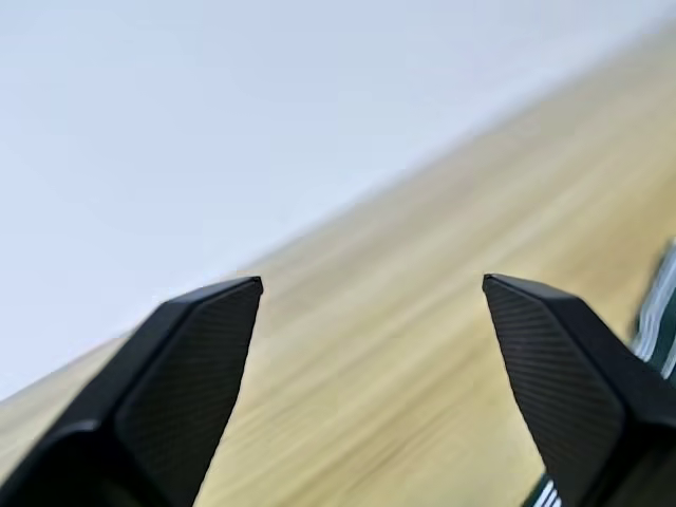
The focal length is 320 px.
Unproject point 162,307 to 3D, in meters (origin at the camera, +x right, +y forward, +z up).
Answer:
(-0.038, 0.065, -0.007)

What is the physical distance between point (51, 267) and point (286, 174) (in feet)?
1.123

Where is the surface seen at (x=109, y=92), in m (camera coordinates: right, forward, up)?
(-0.287, 0.386, 0.218)

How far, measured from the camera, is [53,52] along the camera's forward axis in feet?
1.152

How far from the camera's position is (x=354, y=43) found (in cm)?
47.8

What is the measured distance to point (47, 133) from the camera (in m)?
0.375

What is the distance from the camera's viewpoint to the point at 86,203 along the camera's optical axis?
1.367 feet

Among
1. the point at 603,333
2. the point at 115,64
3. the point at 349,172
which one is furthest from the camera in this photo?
the point at 349,172

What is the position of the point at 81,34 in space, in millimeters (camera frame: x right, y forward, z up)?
(-300, 356, 270)

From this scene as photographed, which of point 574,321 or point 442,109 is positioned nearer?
point 574,321

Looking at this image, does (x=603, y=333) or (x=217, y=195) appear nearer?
(x=603, y=333)

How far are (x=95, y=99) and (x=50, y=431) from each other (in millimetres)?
488

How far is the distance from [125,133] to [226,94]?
138mm

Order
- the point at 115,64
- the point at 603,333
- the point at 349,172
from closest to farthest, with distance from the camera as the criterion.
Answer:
the point at 603,333, the point at 115,64, the point at 349,172

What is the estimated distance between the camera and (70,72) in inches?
14.35

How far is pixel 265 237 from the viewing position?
0.522m

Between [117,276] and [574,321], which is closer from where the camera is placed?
[574,321]

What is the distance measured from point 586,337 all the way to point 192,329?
0.076 metres

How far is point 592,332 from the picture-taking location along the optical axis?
2.41 inches

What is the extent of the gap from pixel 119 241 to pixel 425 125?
520 millimetres

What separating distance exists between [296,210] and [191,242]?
16.6 centimetres

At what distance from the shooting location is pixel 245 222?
19.69 inches

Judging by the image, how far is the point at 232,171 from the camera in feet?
1.544
